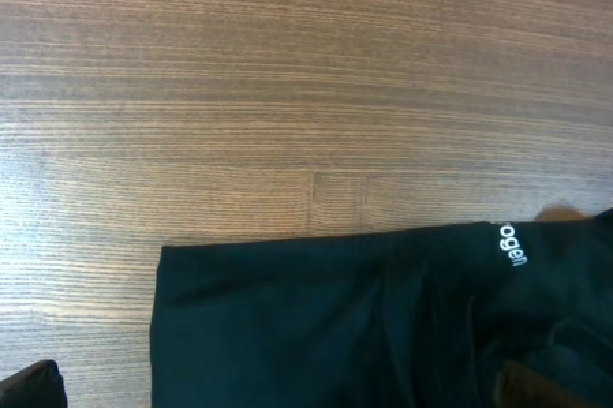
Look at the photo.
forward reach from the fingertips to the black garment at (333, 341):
14.2 centimeters
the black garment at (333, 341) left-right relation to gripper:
Right
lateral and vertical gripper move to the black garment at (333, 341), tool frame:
3.2 centimeters right / 11.1 centimeters down
